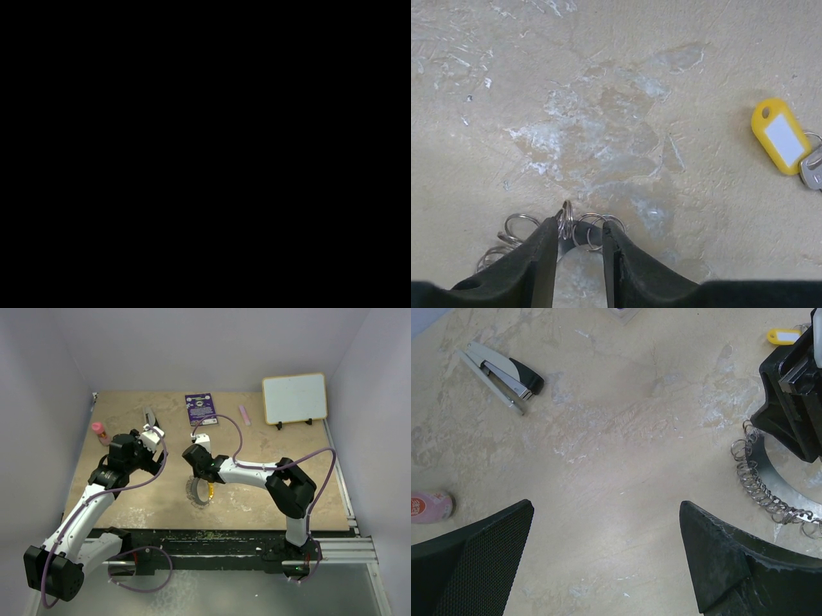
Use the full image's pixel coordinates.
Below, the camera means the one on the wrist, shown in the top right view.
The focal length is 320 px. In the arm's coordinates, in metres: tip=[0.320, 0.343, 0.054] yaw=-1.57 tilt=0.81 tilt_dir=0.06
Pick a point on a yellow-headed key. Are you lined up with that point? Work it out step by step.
Yellow-headed key: pixel (780, 144)
Spot straight below the gripper: (583, 217)
Offset right in the image ~ 0.107 m
Offset up in the image ~ 0.041 m
Image right, in the arm's axes = (cos(yaw), sin(yaw)) = (cos(-1.57), sin(-1.57)) = (0.001, -1.000)
Image up, in the arm's axes = (-sin(yaw), cos(yaw)) = (1.000, 0.001)
Move = offset right * image right + offset up * image up = 0.107 * (0.001, -1.000) + 0.041 * (1.000, 0.001) = (0.041, -0.107) m
New position = tip + move = (0.320, 0.343) + (0.041, -0.107) = (0.361, 0.236) m
Length of the move = sqrt(0.041**2 + (-0.107)**2) = 0.115 m
Lined up (within 0.02 m)? 0.115 >= 0.02, so no
